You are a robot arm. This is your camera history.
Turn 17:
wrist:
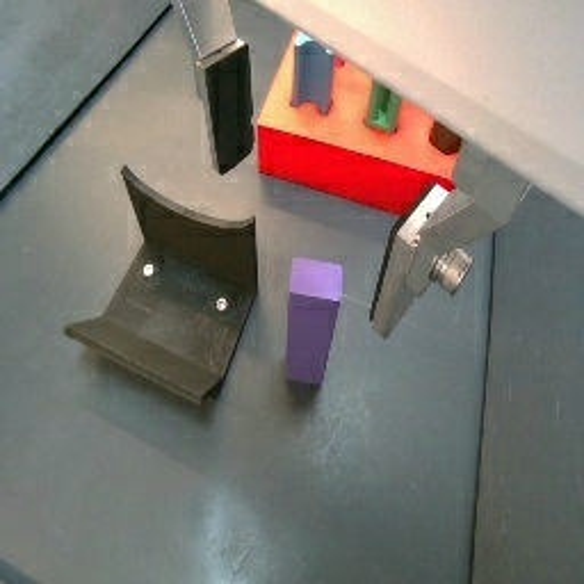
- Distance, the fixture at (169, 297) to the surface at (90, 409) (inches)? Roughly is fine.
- 4 in.
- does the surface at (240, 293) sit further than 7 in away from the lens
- Yes.
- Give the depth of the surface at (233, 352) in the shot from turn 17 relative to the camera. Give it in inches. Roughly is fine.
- 12 in.
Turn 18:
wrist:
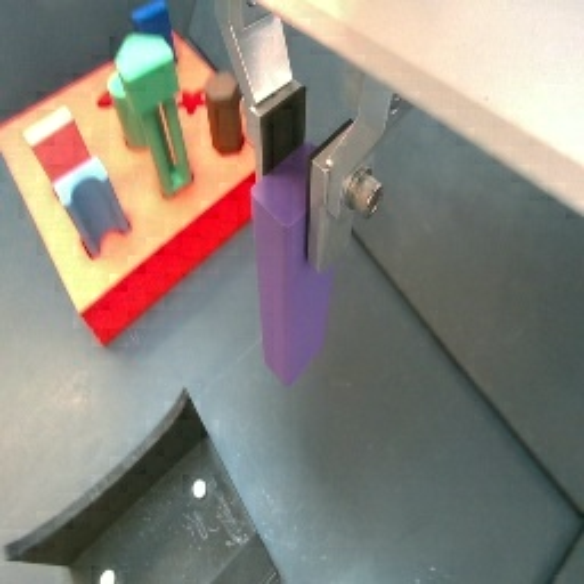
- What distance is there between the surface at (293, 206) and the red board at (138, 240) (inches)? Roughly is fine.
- 9 in.
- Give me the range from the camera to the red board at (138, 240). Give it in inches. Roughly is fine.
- 13 in.
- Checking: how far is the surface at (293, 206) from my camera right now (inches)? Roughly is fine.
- 5 in.
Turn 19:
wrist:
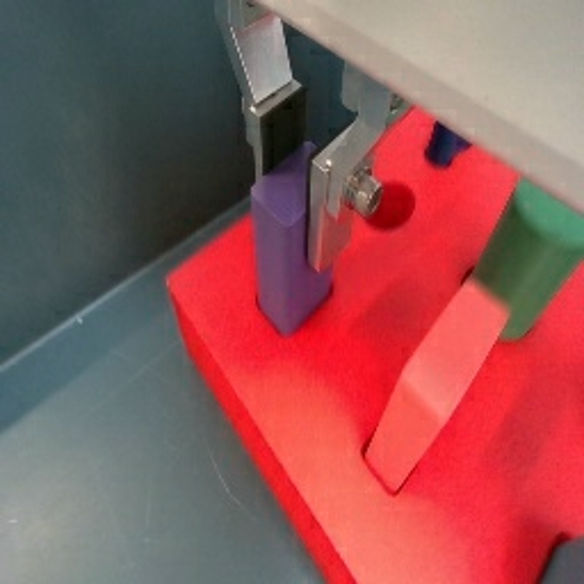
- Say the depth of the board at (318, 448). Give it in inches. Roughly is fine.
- 6 in.
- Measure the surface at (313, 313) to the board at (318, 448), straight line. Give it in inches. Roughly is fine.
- 2 in.
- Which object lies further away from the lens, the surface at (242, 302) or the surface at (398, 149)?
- The surface at (398, 149).
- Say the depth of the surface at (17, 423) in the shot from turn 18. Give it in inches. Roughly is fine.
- 12 in.
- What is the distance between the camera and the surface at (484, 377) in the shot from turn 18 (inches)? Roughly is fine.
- 12 in.
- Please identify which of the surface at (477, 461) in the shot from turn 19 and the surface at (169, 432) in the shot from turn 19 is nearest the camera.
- The surface at (477, 461) in the shot from turn 19.
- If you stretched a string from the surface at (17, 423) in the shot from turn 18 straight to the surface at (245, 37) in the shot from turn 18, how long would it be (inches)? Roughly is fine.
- 13 in.
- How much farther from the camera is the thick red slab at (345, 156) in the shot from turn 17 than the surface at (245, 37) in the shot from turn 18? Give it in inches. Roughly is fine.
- 9 in.
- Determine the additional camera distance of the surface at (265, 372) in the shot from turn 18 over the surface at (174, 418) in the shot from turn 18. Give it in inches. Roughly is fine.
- 3 in.
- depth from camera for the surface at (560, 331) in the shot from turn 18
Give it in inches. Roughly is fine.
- 11 in.
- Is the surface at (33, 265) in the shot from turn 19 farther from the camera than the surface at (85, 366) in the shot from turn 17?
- No.
